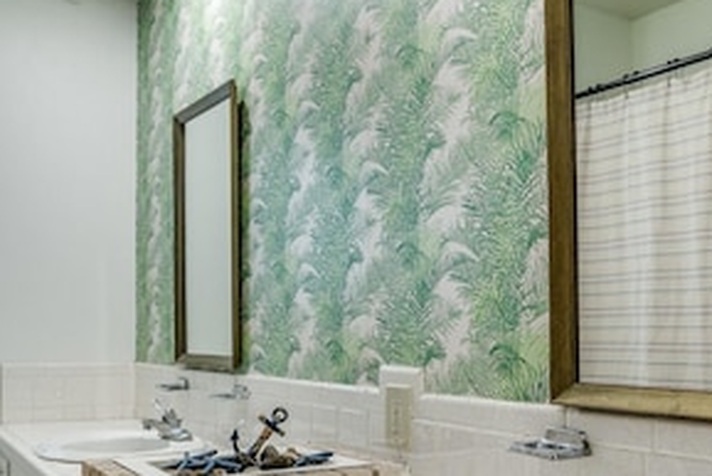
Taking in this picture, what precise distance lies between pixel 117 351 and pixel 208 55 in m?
1.24

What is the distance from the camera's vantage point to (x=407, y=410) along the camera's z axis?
1586 mm

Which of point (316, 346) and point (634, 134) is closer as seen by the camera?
point (634, 134)

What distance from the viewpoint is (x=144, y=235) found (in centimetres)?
309

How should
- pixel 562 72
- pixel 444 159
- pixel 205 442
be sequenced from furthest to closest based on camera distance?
1. pixel 205 442
2. pixel 444 159
3. pixel 562 72

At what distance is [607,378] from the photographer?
122 centimetres

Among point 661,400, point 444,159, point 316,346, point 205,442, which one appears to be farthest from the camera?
point 205,442

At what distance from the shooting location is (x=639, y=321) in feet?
3.93

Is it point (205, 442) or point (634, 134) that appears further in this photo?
point (205, 442)

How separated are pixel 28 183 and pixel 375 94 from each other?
1.76 m

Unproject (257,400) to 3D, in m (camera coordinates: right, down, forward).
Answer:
(-0.28, 0.46, 2.16)

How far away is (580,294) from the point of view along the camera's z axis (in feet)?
4.22

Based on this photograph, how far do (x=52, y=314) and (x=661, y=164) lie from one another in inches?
95.8

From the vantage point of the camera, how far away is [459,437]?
1462 mm

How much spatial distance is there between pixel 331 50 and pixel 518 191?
767 mm

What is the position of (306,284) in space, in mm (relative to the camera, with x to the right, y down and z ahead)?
(-131, 124, 2011)

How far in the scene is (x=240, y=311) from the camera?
232 cm

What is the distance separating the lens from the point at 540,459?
128 centimetres

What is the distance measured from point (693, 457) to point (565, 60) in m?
0.65

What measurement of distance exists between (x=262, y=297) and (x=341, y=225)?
0.45 meters

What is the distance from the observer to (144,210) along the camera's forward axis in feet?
10.2

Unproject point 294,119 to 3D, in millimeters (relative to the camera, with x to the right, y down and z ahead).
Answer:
(-169, -309, 2125)

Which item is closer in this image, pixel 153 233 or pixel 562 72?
pixel 562 72
